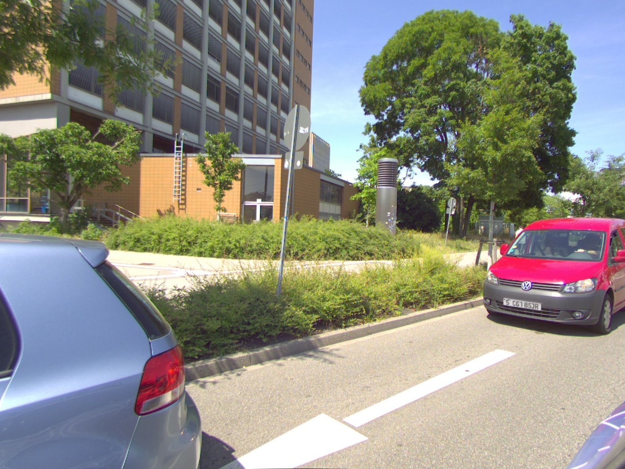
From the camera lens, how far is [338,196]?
32.9m

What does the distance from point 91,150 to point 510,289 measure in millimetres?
19860

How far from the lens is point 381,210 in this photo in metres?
17.5

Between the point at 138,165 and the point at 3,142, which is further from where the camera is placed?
the point at 138,165

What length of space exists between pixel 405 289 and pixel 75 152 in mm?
18346

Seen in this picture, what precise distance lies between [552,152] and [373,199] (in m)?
20.4

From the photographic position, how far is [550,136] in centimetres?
2843

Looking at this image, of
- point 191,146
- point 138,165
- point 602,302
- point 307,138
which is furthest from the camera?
point 191,146

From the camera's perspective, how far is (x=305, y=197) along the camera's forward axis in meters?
25.7

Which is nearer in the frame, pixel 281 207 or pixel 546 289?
pixel 546 289

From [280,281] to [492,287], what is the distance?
3.73m

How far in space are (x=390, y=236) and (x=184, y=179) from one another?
13.4 metres

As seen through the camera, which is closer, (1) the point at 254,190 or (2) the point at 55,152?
(2) the point at 55,152

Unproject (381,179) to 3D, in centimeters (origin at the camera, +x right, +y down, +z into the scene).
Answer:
(311, -240, 1765)

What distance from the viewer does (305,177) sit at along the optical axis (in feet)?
84.0

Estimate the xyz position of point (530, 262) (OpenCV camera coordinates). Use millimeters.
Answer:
(3559, 445, 6440)

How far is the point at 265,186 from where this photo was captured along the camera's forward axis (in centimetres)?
2648

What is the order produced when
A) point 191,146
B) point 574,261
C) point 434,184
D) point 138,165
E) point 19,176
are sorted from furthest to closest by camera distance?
point 191,146 → point 434,184 → point 138,165 → point 19,176 → point 574,261

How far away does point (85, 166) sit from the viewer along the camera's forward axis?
19.1 metres

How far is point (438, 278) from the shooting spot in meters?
8.09

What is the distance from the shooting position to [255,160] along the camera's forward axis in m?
22.5

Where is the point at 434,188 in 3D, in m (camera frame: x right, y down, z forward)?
(9.40, -3.40, 30.04)

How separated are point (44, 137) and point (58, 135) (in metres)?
0.88
